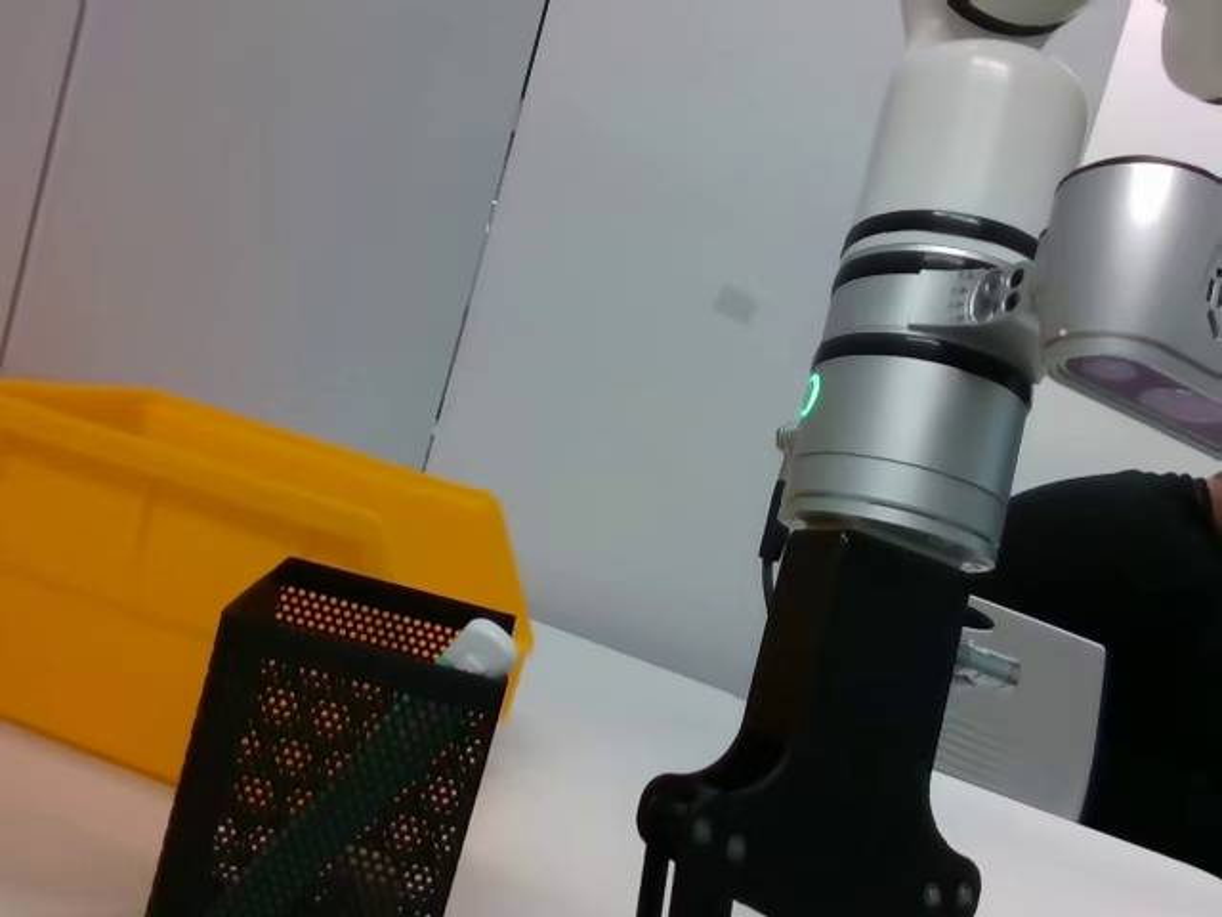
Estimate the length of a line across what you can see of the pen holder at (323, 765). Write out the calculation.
Real size ≈ 6.9 cm
Edge pixels: (193, 730), (474, 801)
Apparent size = √((474 - 193)² + (801 - 730)²) = 290 px
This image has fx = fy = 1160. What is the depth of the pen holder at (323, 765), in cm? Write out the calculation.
Distance from the camera = focal length · real size / apparent size = 1160 · 6.9 / 290 = 27.6 cm
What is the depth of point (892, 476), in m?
0.306
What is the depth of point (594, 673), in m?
0.737
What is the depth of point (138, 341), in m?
0.592
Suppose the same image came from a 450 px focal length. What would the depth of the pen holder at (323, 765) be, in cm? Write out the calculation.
Distance from the camera = focal length · real size / apparent size = 450 · 6.9 / 290 = 10.7 cm
